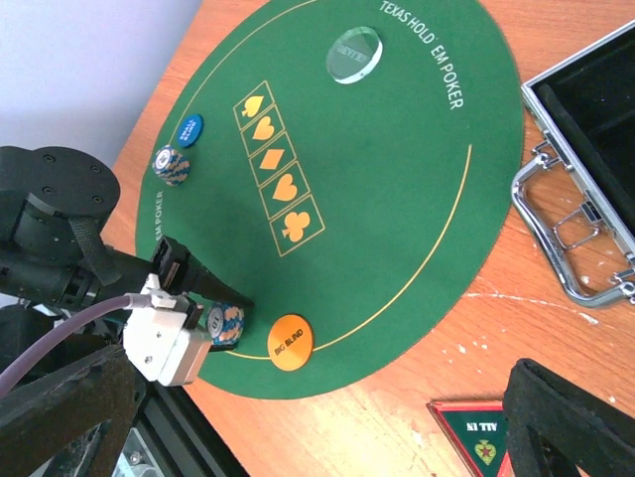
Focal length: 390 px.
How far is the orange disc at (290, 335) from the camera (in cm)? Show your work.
Actual span ≈ 4.8 cm
Endpoints: (290, 314), (290, 370)
Apparent span = 370 − 314 = 56 px
Depth = focal length × actual span ÷ apparent span = 390 × 4.8 ÷ 56 = 33.4 cm
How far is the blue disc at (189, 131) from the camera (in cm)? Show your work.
Actual span ≈ 5.0 cm
Endpoints: (180, 145), (200, 115)
Apparent span = √((200 − 180)² + (145 − 115)²) = 36 px
Depth = focal length × actual span ÷ apparent span = 390 × 5.0 ÷ 36 = 54.2 cm
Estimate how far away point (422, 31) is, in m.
0.37
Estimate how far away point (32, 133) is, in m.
0.59
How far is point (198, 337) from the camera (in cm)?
27.0
